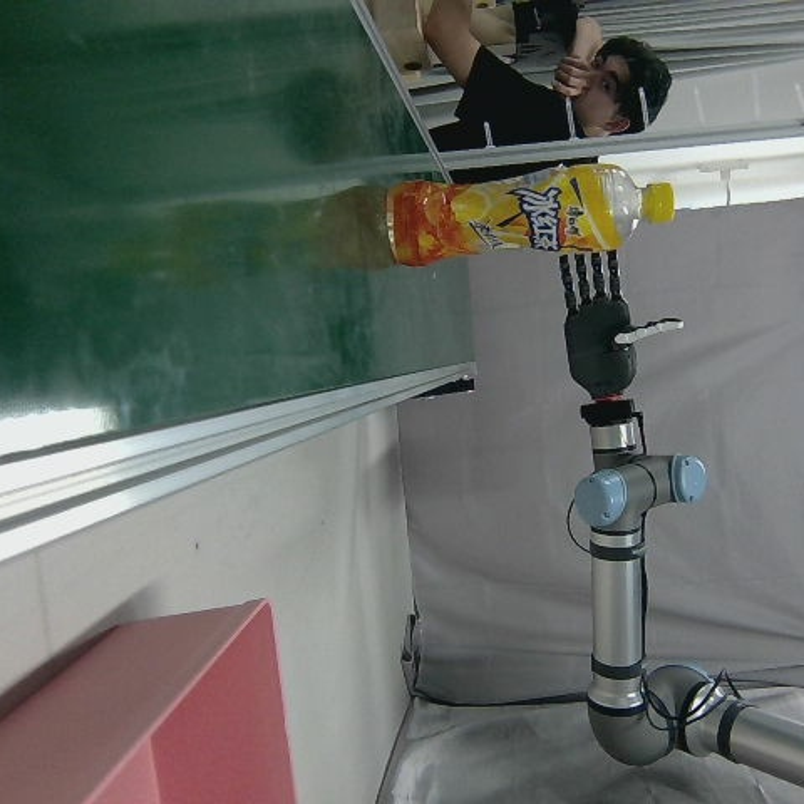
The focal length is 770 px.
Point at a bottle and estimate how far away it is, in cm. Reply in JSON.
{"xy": [580, 208], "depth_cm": 59.2}
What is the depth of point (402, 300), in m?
0.61
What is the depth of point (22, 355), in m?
0.15
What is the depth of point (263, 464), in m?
0.84
